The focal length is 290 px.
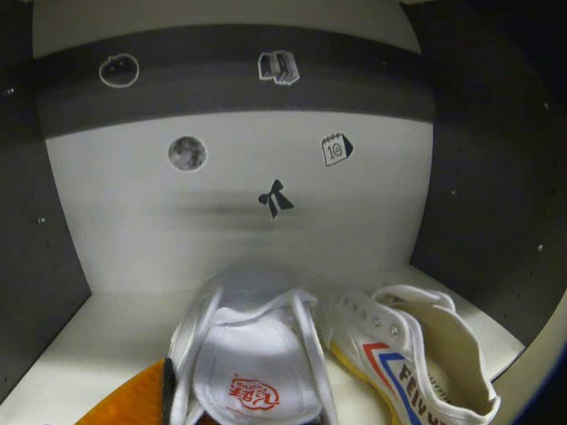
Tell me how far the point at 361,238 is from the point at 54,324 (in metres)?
0.400

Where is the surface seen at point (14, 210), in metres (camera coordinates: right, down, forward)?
(-0.229, -0.010, 0.160)

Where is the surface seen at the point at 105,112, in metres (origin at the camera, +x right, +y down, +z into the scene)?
(-0.173, -0.126, 0.231)

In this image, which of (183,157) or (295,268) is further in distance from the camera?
(295,268)

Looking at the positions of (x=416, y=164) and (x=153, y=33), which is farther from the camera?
(x=416, y=164)

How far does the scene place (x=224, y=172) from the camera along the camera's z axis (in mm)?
298

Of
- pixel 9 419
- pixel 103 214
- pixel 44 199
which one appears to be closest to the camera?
pixel 9 419

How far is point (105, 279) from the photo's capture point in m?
0.298

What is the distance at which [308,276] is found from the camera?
376 mm

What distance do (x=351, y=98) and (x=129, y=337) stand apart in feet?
1.283

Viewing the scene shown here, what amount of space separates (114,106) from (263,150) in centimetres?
16.9

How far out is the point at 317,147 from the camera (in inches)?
12.47

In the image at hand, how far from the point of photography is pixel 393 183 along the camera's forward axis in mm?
363

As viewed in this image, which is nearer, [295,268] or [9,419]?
[9,419]

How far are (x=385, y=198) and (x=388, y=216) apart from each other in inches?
1.25

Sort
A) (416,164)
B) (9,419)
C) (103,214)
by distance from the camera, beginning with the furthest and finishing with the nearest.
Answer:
(416,164)
(103,214)
(9,419)

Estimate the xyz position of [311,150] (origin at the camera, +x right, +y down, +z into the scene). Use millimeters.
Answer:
(36, -79, 317)

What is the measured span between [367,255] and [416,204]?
11.6cm

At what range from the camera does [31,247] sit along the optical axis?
0.183m

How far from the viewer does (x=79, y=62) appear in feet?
0.647

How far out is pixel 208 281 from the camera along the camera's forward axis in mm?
338

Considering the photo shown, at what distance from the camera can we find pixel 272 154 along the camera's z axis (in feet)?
1.002

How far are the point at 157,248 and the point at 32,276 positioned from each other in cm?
15.3
